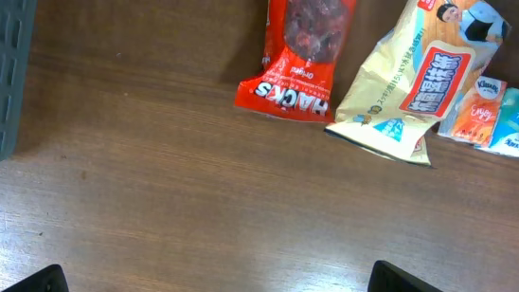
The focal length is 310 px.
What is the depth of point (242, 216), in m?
0.388
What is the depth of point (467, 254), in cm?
41.5
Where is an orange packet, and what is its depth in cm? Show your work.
Location: (481, 100)
Opposite edges: (469, 142), (487, 78)
Span in pixels = √((487 - 469)² + (142 - 78)²) = 66 px
Physical span ≈ 7.5 cm
Depth = focal length × physical span / span in pixels = 310 × 7.5 / 66 = 35.2 cm
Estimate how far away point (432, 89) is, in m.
0.346
